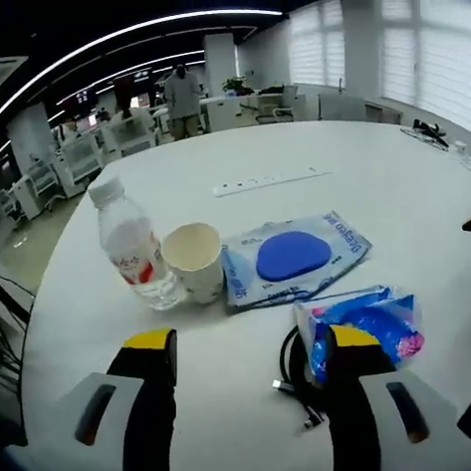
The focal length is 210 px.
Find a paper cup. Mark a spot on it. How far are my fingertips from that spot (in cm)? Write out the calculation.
Where the fingertips would meet: at (246, 319), depth: about 12.4 cm
Paper cup: at (191, 248), depth: about 24.7 cm
Forward = object depth - fingertip depth = 24.7 - 12.4 = 12.3 cm
Right of the fingertips: about -6.8 cm
Down from the fingertips: about -3.8 cm
Distance = sqrt(forward^2 + right^2 + down^2) = sqrt(12.3^2 + (-6.8)^2 + (-3.8)^2) = 14.6 cm
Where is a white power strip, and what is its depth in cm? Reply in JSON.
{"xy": [227, 188], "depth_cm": 46.7}
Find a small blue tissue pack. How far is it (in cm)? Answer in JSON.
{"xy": [300, 256], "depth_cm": 28.6}
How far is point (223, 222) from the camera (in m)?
0.376
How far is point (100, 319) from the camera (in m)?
0.238
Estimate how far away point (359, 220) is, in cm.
35.1
